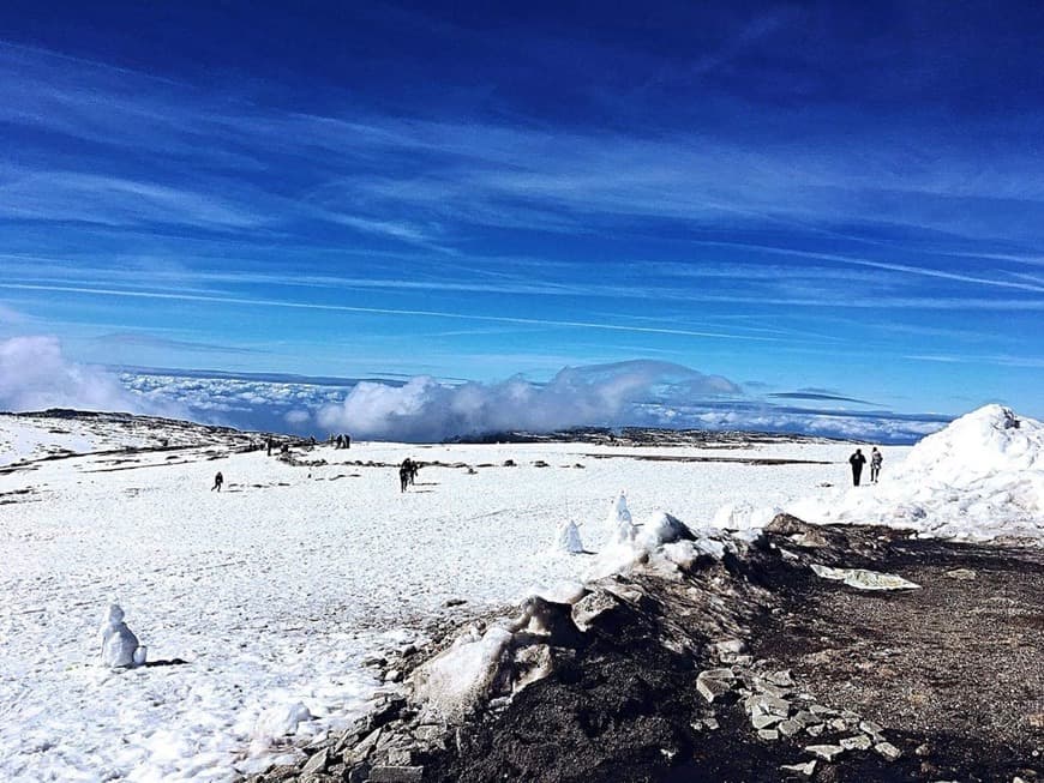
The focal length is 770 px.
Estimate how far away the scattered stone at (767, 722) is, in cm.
948.4
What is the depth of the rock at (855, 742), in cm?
882.0
